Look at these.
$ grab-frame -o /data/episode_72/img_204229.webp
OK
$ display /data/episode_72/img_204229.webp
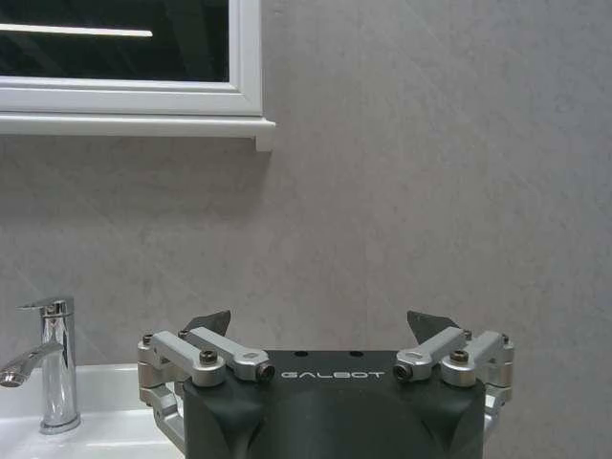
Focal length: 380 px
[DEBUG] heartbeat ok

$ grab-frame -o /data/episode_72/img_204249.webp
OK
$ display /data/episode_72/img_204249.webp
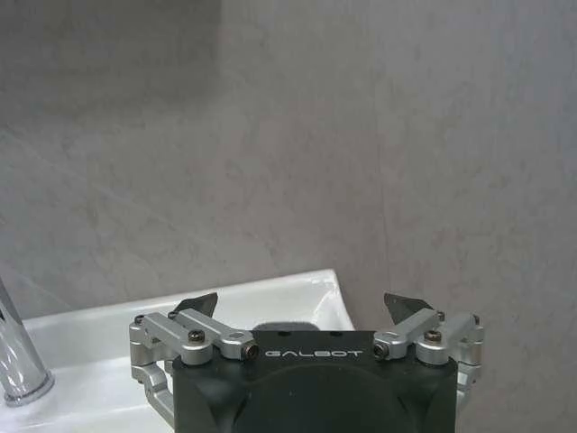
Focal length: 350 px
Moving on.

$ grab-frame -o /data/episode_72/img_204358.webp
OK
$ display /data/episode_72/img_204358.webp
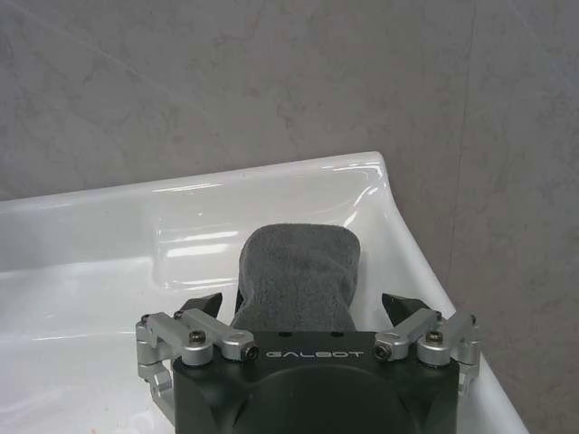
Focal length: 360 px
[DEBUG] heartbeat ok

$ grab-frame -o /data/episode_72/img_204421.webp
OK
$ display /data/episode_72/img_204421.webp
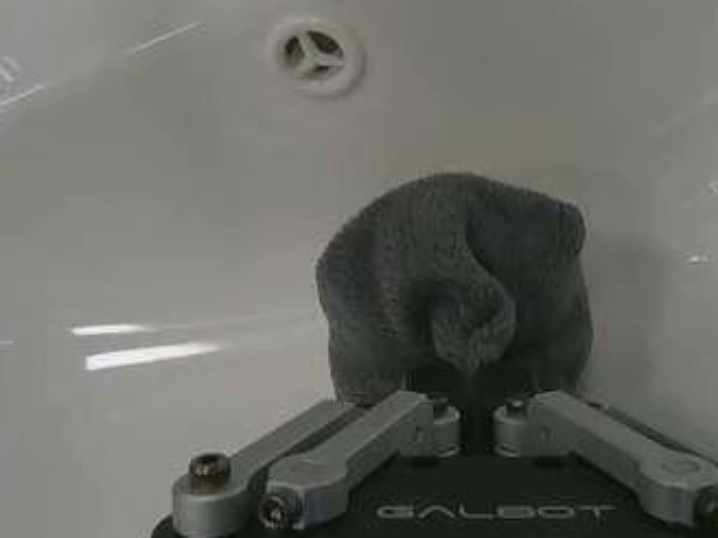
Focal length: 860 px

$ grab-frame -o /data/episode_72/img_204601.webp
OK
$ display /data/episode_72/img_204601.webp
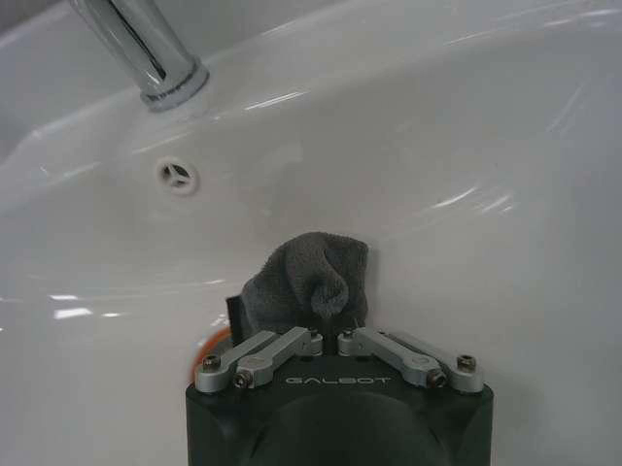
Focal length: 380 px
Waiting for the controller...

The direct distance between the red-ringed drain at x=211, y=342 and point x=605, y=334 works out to 24 centimetres.
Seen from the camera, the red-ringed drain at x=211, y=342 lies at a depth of 28 centimetres.
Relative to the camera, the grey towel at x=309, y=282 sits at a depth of 18 centimetres.
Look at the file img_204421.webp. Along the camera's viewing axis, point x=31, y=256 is 32 centimetres out.
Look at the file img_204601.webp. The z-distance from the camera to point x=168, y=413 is 27 centimetres.
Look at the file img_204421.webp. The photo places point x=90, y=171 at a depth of 30 centimetres.
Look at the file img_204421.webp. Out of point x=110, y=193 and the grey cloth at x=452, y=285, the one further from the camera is point x=110, y=193.
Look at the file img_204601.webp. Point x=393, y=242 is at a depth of 24 centimetres.
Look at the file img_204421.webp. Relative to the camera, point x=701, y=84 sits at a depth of 23 centimetres.
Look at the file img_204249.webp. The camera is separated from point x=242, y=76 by 42 centimetres.
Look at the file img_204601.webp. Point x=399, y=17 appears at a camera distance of 21 centimetres.
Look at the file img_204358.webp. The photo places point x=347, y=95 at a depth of 31 centimetres.
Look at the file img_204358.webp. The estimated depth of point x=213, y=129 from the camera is 32 centimetres.
